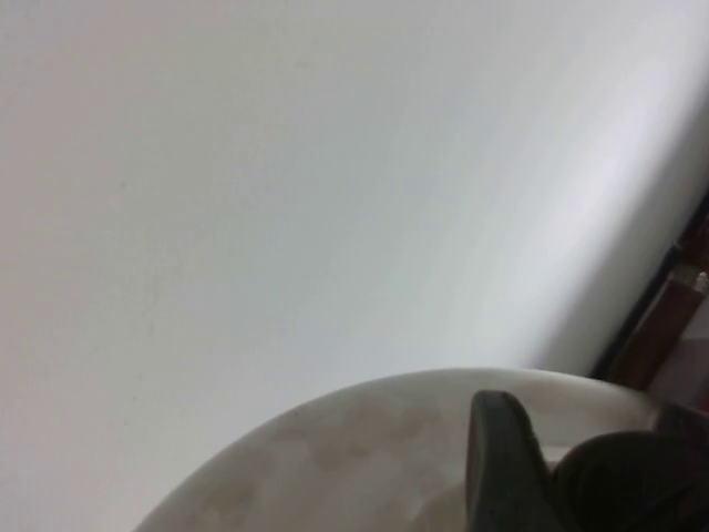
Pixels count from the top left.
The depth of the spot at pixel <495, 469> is 0.085 m.
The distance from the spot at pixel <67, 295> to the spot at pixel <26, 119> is 0.118 m.
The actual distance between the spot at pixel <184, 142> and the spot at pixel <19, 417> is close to 0.209 m.
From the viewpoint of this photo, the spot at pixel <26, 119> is 0.333 m away.
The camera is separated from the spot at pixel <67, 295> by 0.409 m.
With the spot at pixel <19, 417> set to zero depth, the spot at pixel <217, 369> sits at 0.115 m.
